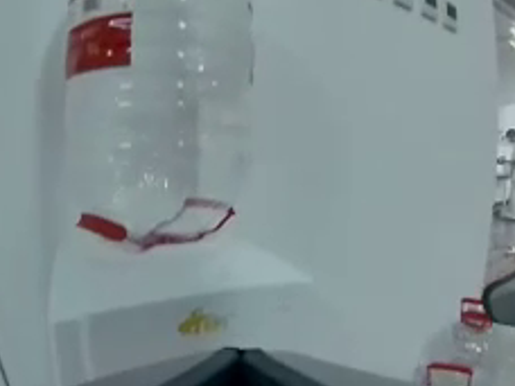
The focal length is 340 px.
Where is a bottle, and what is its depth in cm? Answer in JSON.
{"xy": [159, 16], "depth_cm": 32.8}
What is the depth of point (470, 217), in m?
1.097
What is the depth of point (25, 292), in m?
0.495
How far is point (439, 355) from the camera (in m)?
1.047
